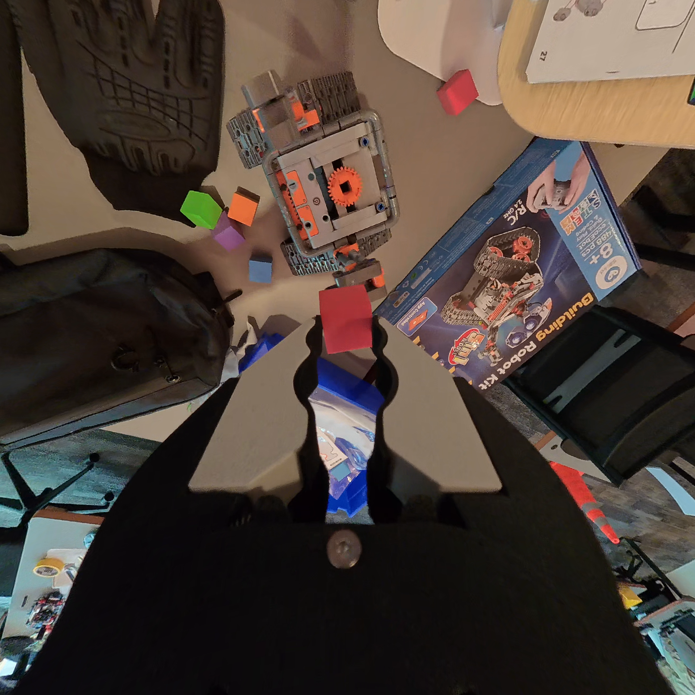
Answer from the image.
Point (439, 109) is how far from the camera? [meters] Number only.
0.317

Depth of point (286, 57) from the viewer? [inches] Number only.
10.9

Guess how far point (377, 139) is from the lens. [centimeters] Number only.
22.6

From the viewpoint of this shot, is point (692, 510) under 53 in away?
no

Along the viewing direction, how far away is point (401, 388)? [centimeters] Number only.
9.0

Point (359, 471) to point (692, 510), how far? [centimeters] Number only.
371.9

